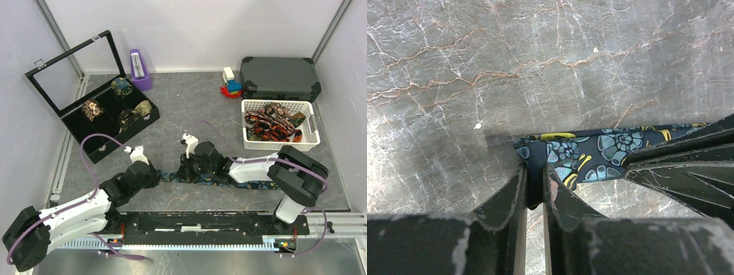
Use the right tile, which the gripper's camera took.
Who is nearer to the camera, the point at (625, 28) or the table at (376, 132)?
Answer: The table at (376, 132) sits closer.
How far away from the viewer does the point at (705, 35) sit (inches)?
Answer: It's roughly 10.0 inches from the lens.
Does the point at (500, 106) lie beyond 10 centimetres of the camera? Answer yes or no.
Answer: Yes.
